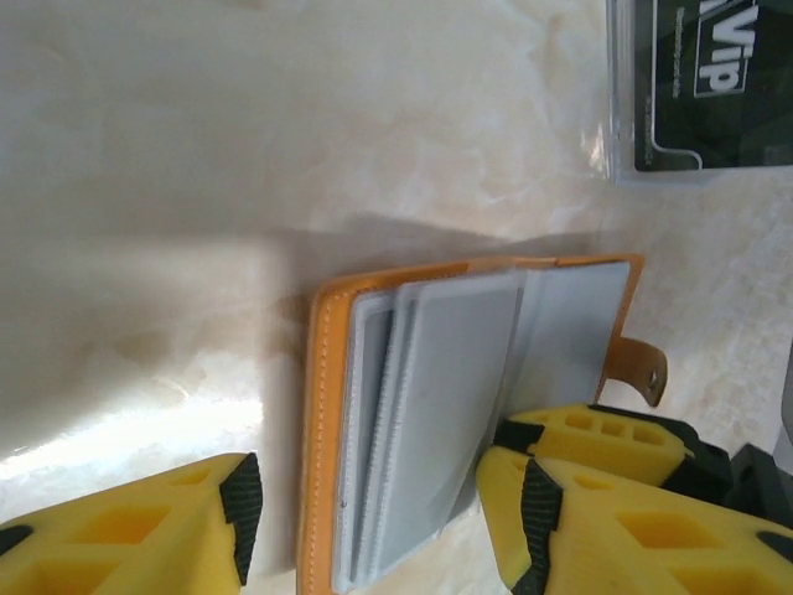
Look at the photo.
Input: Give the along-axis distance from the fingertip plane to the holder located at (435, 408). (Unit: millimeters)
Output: About 46 mm.
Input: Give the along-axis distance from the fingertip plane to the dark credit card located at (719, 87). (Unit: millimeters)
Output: About 117 mm.
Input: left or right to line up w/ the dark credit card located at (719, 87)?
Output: Right.
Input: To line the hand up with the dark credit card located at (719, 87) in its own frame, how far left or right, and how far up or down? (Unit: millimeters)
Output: Right by 115 mm, up by 65 mm.
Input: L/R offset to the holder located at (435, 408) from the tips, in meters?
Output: Right by 0.013 m.
